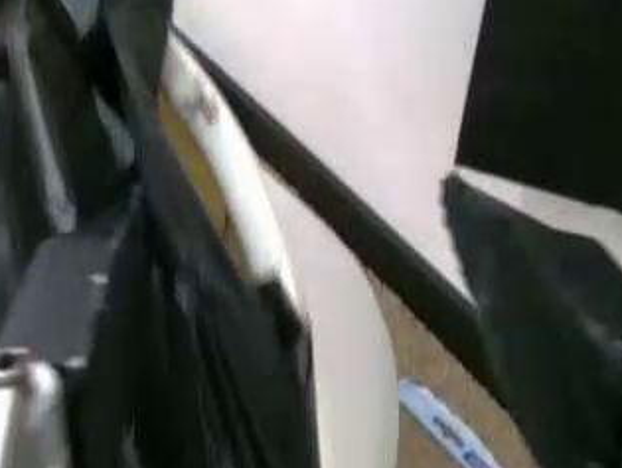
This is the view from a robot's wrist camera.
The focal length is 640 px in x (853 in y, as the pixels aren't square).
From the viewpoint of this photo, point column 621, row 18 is 0.345 m away.
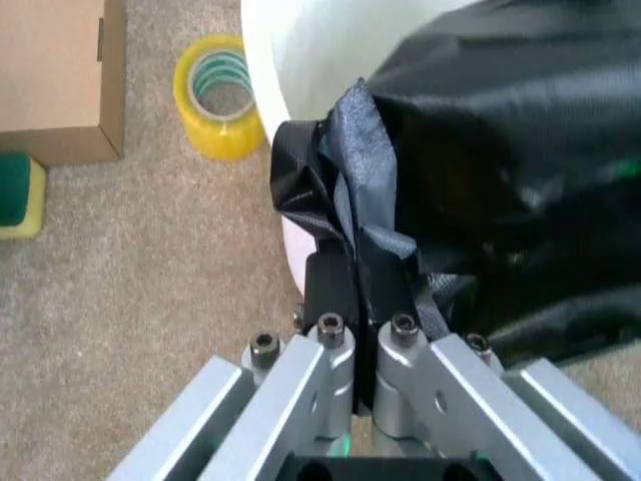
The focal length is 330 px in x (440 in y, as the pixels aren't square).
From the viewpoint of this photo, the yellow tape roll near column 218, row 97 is 0.449 m away.
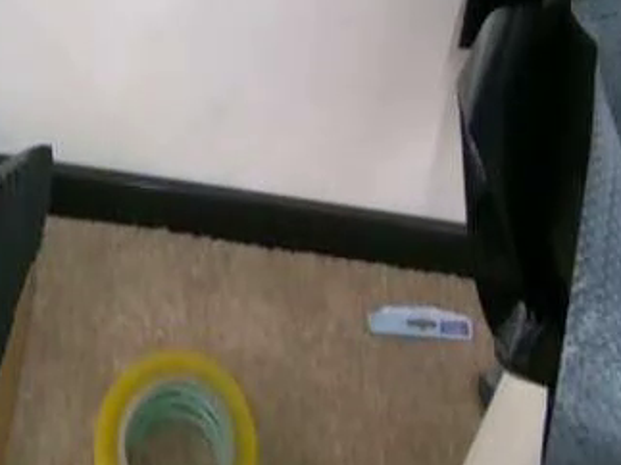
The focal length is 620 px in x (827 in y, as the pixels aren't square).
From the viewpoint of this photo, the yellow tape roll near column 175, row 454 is 0.508 m away.
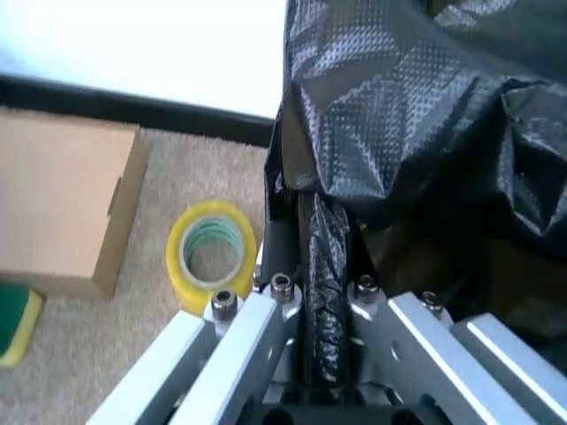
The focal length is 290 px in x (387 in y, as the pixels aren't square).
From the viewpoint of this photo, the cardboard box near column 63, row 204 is 0.376 m away.
